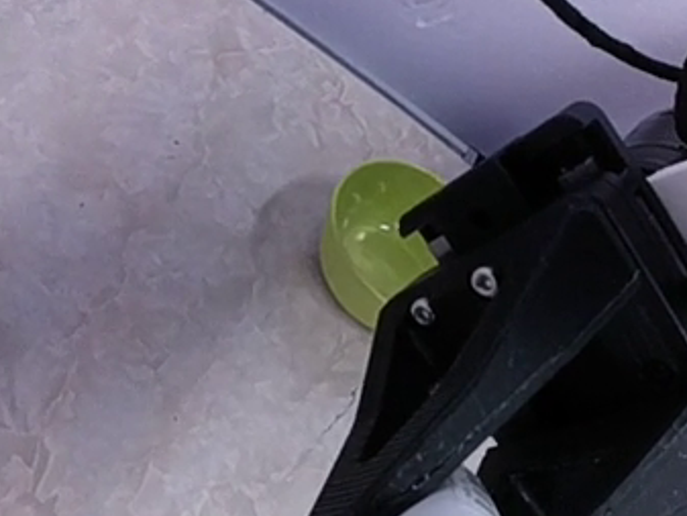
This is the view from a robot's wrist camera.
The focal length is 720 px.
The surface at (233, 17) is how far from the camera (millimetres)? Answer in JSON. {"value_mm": 522}
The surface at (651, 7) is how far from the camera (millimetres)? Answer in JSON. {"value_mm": 504}
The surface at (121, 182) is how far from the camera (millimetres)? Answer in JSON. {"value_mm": 400}
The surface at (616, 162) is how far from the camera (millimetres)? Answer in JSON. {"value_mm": 153}
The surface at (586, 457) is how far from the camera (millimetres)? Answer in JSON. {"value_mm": 142}
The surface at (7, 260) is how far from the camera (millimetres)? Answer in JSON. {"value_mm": 342}
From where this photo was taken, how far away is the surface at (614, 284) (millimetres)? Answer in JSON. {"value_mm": 134}
